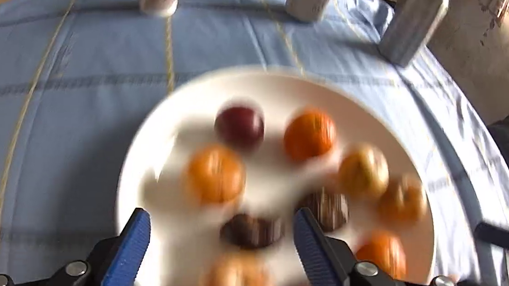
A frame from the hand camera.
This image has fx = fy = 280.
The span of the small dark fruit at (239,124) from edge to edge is 3.7 centimeters.
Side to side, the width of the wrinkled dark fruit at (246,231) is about 2.0 centimeters.
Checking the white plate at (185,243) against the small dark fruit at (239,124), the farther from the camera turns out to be the small dark fruit.
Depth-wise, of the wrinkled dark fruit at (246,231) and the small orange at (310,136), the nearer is the wrinkled dark fruit.
